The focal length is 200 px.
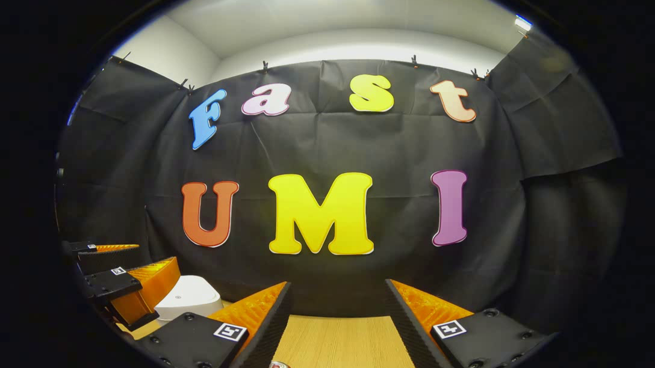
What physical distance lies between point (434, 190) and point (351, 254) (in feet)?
1.23

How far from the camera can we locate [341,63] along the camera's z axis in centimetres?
79.8

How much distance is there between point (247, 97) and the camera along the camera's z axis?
0.79 m

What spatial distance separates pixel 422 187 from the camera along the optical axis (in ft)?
1.96

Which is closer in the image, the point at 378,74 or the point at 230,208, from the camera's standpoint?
the point at 230,208

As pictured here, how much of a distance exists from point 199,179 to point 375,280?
0.82 meters

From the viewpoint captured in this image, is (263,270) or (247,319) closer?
(247,319)

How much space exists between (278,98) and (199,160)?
470mm

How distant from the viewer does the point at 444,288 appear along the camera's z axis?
522 mm

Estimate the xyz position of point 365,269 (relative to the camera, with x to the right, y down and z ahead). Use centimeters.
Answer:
(12.2, 31.1, 55.7)

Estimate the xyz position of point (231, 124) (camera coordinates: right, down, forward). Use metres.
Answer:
(-0.429, -0.307, 0.747)

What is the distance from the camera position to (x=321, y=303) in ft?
1.86

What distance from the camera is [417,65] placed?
0.78 meters

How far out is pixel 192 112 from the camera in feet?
2.57

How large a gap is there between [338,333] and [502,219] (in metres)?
0.83

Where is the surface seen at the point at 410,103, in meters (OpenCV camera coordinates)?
(0.352, -0.408, 0.711)

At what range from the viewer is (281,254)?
23.50 inches

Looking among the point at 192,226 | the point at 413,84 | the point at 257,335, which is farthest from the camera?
the point at 413,84

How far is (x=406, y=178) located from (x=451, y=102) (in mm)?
536

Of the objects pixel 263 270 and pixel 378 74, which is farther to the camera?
pixel 378 74

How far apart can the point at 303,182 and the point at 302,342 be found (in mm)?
632

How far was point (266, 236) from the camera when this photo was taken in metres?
0.62

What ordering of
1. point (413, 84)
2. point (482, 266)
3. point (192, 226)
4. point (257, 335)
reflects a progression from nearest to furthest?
point (257, 335)
point (482, 266)
point (192, 226)
point (413, 84)
